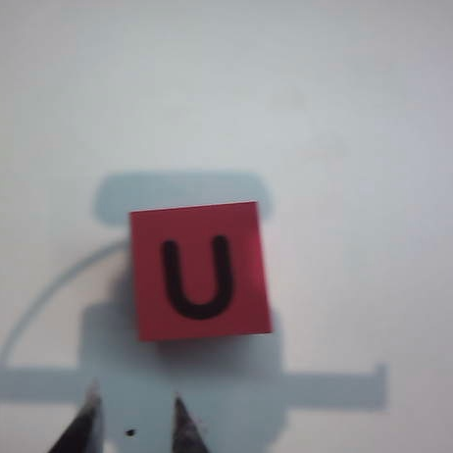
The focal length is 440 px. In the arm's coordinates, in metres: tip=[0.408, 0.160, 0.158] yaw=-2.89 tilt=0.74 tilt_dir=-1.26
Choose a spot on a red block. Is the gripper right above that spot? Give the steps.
Red block: at (197, 254)
Going straight down, the gripper lands at: (172, 359)
Error right in the image ≈ 0.012 m
Error up in the image ≈ 0.044 m
Image right, in the arm's axes = (cos(yaw), sin(yaw)) = (cos(-2.89), sin(-2.89)) = (-0.969, -0.249)
Image up, in the arm's axes = (-sin(yaw), cos(yaw)) = (0.249, -0.969)
Move = error right × image right + error up × image up = 0.012 × (-0.969, -0.249) + 0.044 × (0.249, -0.969) = (-0.001, -0.046) m
Goal = tip + move = (0.408, 0.160) + (-0.001, -0.046) = (0.407, 0.114) m
Length of the move = √((-0.001)² + (-0.046)²) = 0.046 m
Lined up (within 0.02 m)? 0.046 ≥ 0.02, so no
